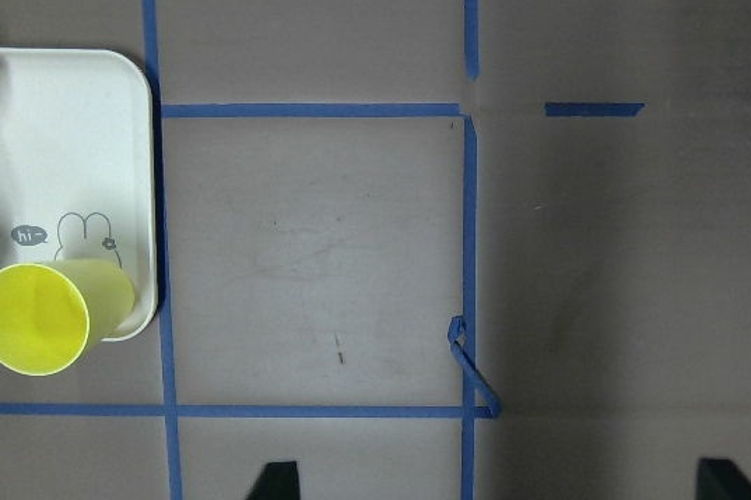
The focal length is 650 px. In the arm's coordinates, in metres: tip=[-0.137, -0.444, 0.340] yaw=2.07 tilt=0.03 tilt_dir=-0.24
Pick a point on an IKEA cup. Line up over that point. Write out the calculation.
IKEA cup: at (60, 305)
Spot straight below the gripper: (476, 252)
Gap right in the picture ≈ -0.310 m
Gap up in the picture ≈ -0.032 m
Picture right, in the arm's axes = (cos(yaw), sin(yaw)) = (cos(2.07), sin(2.07)) = (-0.479, 0.878)
Picture up, in the arm's axes = (-sin(yaw), cos(yaw)) = (-0.878, -0.479)
Move = gap right × picture right + gap up × picture up = -0.310 × (-0.479, 0.878) + (-0.032) × (-0.878, -0.479) = (0.177, -0.257) m
Target = tip + move = (-0.137, -0.444) + (0.177, -0.257) = (0.040, -0.701) m
Length of the move = √(0.177² + (-0.257)²) = 0.312 m
Lined up already (within 0.02 m)? 0.312 ≥ 0.02, so no
